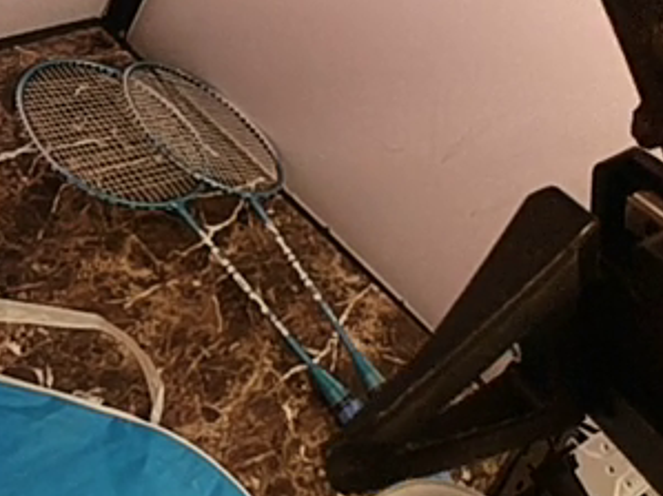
Q: Looking at this photo, is the spot at pixel (278, 379) or the spot at pixel (49, 21) farther from where the picture was taken?
A: spot at pixel (49, 21)
Q: Estimate the real-world distance between the spot at pixel (49, 21) and the spot at pixel (555, 226). Give it in centimeters. Just the number.
A: 85.8
Q: What's the depth of the spot at pixel (555, 226) in this frame, in centimeters? Just the number.
A: 16.3
Q: The spot at pixel (457, 169) from the spot at pixel (36, 131), distance, in centimeters? Just the number.
A: 45.2
Q: Hey, which is nearer the camera, the spot at pixel (187, 297) or the spot at pixel (457, 169)?
A: spot at pixel (187, 297)
